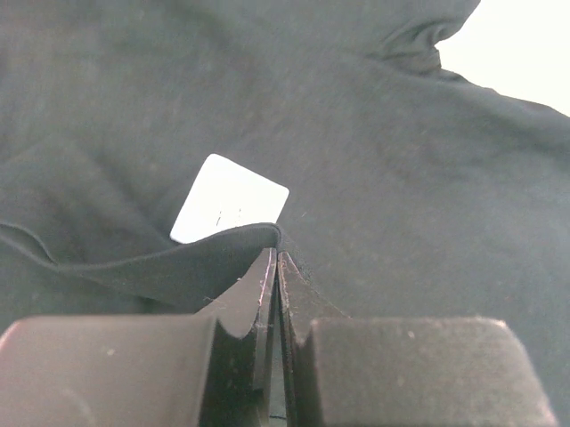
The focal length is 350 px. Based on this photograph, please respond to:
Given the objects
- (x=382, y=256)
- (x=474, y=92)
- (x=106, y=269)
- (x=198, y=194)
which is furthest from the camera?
(x=474, y=92)

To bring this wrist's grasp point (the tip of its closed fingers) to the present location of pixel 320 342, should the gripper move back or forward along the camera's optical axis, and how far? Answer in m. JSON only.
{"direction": "back", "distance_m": 0.117}

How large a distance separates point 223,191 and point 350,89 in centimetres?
9.9

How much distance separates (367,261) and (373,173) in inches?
2.13

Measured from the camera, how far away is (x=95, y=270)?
0.167 m

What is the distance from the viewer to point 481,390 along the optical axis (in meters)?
0.029

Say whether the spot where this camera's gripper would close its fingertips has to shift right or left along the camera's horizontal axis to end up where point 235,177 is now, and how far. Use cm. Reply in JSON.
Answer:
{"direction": "left", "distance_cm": 2.2}

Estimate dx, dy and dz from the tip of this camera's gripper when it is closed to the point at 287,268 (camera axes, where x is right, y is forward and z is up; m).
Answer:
(0.005, -0.030, 0.000)

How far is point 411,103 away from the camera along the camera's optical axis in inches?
8.75

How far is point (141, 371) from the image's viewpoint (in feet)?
0.100

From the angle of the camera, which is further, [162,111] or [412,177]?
[412,177]

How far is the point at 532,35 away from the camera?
24.6cm

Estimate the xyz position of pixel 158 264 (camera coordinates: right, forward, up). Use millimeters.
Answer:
(-58, 169, -23)

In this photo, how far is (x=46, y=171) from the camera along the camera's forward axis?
0.563ft

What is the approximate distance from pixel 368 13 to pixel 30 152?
0.206 meters

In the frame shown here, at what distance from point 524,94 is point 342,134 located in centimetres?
14.4

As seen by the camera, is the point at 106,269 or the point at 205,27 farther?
the point at 205,27

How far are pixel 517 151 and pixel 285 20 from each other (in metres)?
0.182

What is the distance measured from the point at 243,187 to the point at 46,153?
100mm

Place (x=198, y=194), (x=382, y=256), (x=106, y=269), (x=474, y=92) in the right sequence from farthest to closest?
1. (x=474, y=92)
2. (x=382, y=256)
3. (x=198, y=194)
4. (x=106, y=269)

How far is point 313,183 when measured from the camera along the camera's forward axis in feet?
0.674

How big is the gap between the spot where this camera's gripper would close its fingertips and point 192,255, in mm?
46

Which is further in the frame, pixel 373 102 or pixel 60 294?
pixel 373 102

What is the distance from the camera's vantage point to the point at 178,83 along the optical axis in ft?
0.615

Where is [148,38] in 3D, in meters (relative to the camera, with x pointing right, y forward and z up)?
(-0.069, 0.184, 0.095)

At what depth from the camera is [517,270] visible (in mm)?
241

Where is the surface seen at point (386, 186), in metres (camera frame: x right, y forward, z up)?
(0.067, 0.216, 0.019)
